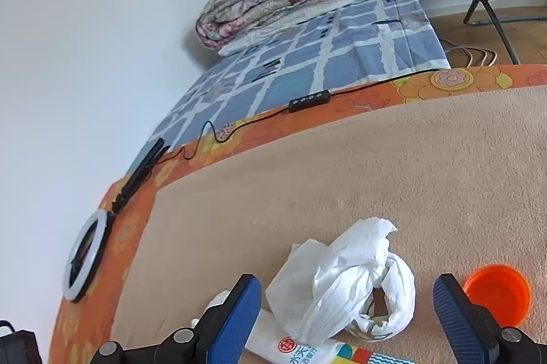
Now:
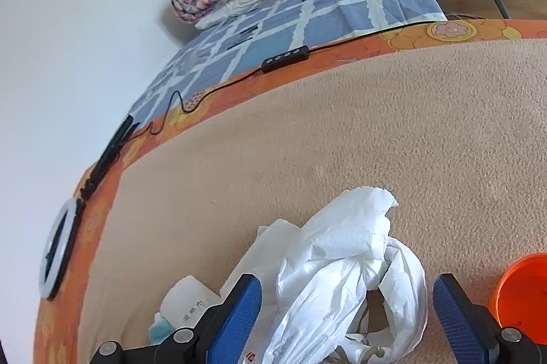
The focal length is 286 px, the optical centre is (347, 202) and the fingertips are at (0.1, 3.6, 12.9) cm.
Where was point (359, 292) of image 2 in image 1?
[368, 287]
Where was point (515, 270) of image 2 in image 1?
[478, 276]
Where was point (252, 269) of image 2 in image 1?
[289, 275]
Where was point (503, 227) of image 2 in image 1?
[475, 247]
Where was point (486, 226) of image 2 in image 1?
[462, 246]
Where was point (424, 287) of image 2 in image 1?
[412, 286]
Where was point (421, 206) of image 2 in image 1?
[415, 231]
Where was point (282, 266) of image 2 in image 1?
[317, 270]
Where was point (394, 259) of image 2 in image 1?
[391, 266]
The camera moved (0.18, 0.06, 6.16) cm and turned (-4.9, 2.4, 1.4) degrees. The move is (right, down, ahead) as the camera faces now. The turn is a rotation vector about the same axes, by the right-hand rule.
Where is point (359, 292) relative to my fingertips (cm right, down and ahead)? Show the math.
In image 1: (368, 287)
Lens distortion: small
Corrected for the turn = (368, 287) rotated by (4.9, -2.4, -1.4) degrees = (357, 260)
Shift in y = 260 - 292 = -32 px
Pixels from centre = 260 - 202 = 58 px
Depth = (focal length · move down - pixels from centre · move ahead) / shift = (286 · 0.06 - 58 · 6.16) / (-32) = (17.16 - 357.28) / (-32) = -340.12 / (-32) = 10.6 cm
Right of the camera ≈ 0.4 cm
Down from the camera ≈ 3.5 cm
From the fingertips = (right, down, depth) - fingertips = (0.4, 3.5, 10.6) - (0.1, 3.6, 12.9) = (0.3, -0.1, -2.3) cm
Between the fingers? yes
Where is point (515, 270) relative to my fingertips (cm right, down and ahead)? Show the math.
In image 1: (478, 276)
Lens distortion: too large to triangulate
Estimated depth ≈ 11.1 cm
Right of the camera ≈ 7.6 cm
Down from the camera ≈ 3.1 cm
From the fingertips = (right, down, depth) - fingertips = (7.6, 3.1, 11.1) - (0.1, 3.6, 12.9) = (7.5, -0.5, -1.8) cm
Between the fingers? no
